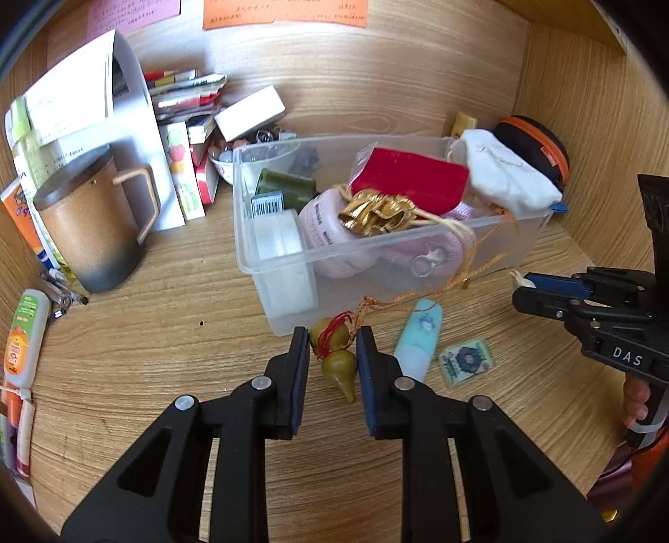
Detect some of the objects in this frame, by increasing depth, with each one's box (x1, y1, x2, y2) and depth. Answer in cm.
- clear plastic box: [233, 135, 552, 336]; 13.1 cm
- small green packet: [437, 338, 495, 385]; 14.3 cm
- white drawstring pouch: [447, 129, 562, 215]; 14.9 cm
- red pouch: [350, 147, 469, 216]; 15.7 cm
- white small box: [159, 122, 205, 221]; 18.1 cm
- white small box: [215, 85, 286, 142]; 22.0 cm

